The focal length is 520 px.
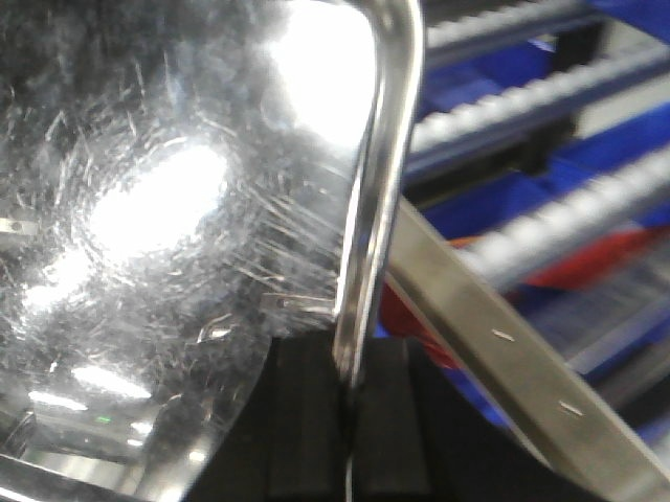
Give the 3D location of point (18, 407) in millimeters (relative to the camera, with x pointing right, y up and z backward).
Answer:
(-96, -52, -158)

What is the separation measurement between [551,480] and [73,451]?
0.136 metres

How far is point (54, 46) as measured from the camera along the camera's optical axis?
13.3cm

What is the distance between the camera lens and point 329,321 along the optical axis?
0.445ft

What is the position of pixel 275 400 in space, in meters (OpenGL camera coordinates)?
(-0.011, -0.031, -0.095)

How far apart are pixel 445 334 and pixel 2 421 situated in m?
0.295

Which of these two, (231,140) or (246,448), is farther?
(231,140)

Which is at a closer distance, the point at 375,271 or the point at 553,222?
the point at 375,271

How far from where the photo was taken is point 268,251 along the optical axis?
132mm

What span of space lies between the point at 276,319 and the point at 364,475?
66mm

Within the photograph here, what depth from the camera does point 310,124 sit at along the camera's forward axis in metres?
0.125

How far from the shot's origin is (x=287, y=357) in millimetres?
110

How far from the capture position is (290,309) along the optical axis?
139 mm

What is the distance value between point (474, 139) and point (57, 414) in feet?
1.560

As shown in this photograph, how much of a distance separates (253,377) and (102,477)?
5.2 centimetres

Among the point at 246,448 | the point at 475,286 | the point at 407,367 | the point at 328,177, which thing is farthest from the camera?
the point at 475,286

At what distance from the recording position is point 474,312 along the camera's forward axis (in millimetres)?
360

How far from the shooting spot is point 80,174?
0.128 meters

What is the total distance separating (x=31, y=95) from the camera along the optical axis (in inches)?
5.31

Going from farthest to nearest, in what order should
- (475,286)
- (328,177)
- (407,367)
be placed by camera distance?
(475,286) → (328,177) → (407,367)

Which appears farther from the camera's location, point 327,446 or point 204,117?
point 204,117

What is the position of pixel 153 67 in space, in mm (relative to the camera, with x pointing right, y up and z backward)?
(-44, 41, -127)
